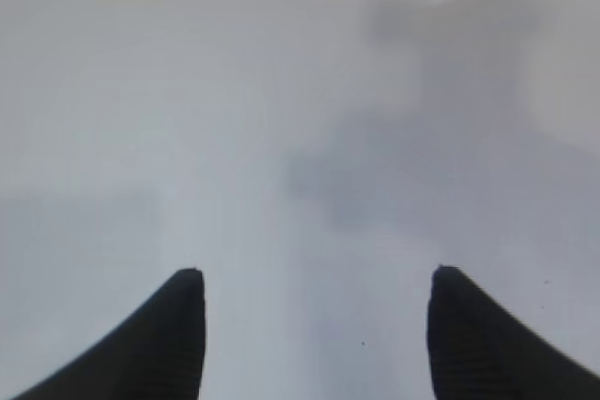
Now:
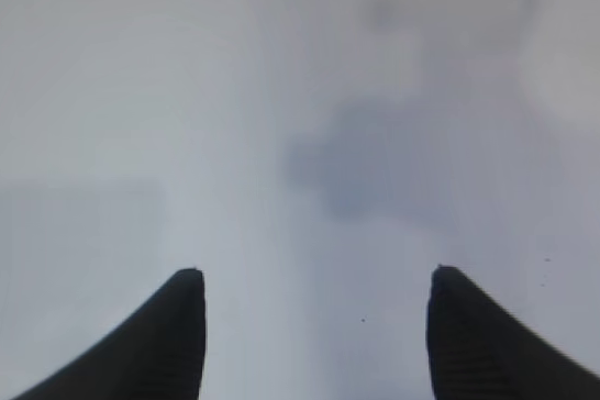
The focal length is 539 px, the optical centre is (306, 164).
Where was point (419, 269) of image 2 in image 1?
[416, 285]
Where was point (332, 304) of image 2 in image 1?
[331, 318]
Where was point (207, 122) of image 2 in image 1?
[211, 139]
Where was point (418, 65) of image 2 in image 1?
[416, 86]
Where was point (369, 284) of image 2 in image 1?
[367, 298]
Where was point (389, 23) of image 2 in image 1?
[388, 46]
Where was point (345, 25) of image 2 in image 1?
[346, 48]
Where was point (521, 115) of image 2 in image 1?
[516, 136]
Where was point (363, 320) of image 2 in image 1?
[361, 334]
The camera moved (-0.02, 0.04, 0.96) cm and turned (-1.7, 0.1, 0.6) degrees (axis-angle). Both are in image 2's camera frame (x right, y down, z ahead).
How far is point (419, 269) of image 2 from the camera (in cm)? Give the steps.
Same point in image 1: (416, 285)
Lens distortion: small
Corrected for the turn = (416, 285) rotated by (1.7, -0.1, -0.6) degrees = (416, 267)
Parallax in x = 416 - 419 = -3 px, too small to triangulate
Depth ≈ 28.7 cm
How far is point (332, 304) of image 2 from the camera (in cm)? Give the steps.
Same point in image 1: (331, 318)
Lens distortion: small
Corrected for the turn = (331, 318) rotated by (1.7, -0.1, -0.6) degrees = (331, 301)
Parallax in y = 301 - 304 = -3 px, too small to triangulate
Depth ≈ 28.0 cm
